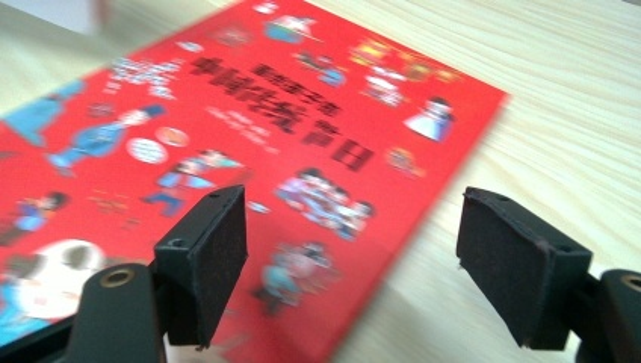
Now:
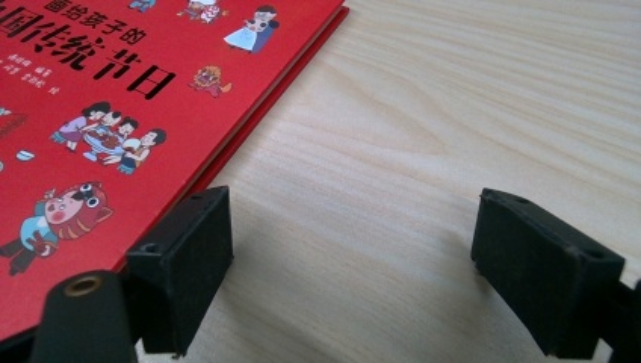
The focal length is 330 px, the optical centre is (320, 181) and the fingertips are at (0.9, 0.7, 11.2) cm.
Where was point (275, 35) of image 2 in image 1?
[454, 128]
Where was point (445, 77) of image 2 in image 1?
[595, 186]
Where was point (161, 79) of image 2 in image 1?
[360, 154]
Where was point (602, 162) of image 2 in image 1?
out of view
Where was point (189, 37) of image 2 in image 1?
[377, 118]
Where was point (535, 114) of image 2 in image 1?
out of view
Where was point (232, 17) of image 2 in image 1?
[411, 104]
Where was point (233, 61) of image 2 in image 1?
[419, 147]
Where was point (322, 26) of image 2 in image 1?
[488, 123]
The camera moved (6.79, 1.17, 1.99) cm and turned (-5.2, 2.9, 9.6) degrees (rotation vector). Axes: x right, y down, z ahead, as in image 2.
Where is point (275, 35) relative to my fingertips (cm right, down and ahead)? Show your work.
Same point in image 1: (454, 128)
Lens distortion: small
Corrected for the turn = (454, 128) rotated by (5.2, -2.9, -9.6) degrees = (424, 78)
Parallax in x = 424 - 275 = 149 px
Pixels from centre = 424 - 320 = 104 px
Depth = (focal length * move right - pixels from centre * move ahead) / parallax = (330 * 6.79 - 104 * 1.99) / 149 = (2240.7 - 206.96) / 149 = 2033.74 / 149 = 13.6 cm
Right of the camera = (x - centre x) * depth / focal length = (275 - 320) * 13.6 / 330 = -1.9 cm
Down from the camera = (y - centre y) * depth / focal length = (35 - 181) * 13.6 / 330 = -6.0 cm
From the fingertips = (right, down, depth) - fingertips = (-1.9, -6.0, 13.6) - (0.9, 0.7, 11.2) = (-2.8, -6.7, 2.4) cm
Between the fingers? no
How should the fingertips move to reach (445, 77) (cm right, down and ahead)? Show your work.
Same point in image 1: (595, 186)
Lens distortion: small
Corrected for the turn = (595, 186) rotated by (5.2, -2.9, -9.6) degrees = (565, 113)
Parallax in x = 565 - 445 = 120 px
Pixels from centre = 565 - 320 = 245 px
Depth = (focal length * move right - pixels from centre * move ahead) / parallax = (330 * 6.79 - 245 * 1.99) / 120 = (2240.7 - 487.55) / 120 = 1753.15 / 120 = 14.6 cm
Right of the camera = (x - centre x) * depth / focal length = (445 - 320) * 14.6 / 330 = 5.5 cm
Down from the camera = (y - centre y) * depth / focal length = (77 - 181) * 14.6 / 330 = -4.6 cm
From the fingertips = (right, down, depth) - fingertips = (5.5, -4.6, 14.6) - (0.9, 0.7, 11.2) = (4.6, -5.3, 3.4) cm
Between the fingers? no
